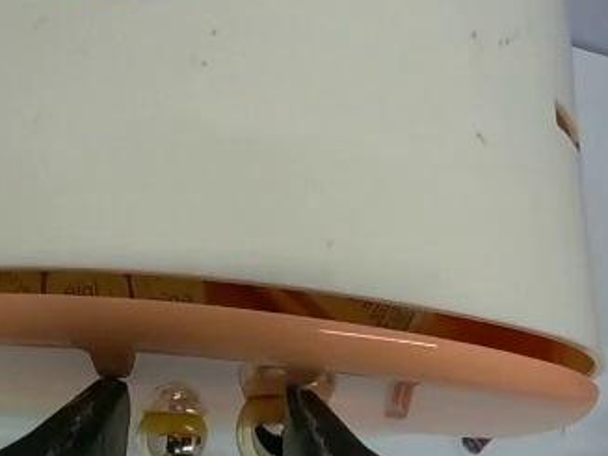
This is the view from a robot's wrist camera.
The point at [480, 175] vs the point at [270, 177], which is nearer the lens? The point at [270, 177] is closest.
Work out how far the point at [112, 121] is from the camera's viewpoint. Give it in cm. I'd say 12.2 cm.
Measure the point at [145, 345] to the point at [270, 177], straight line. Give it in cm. I get 3.5 cm.
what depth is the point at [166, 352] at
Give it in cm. Looks like 11.6 cm.
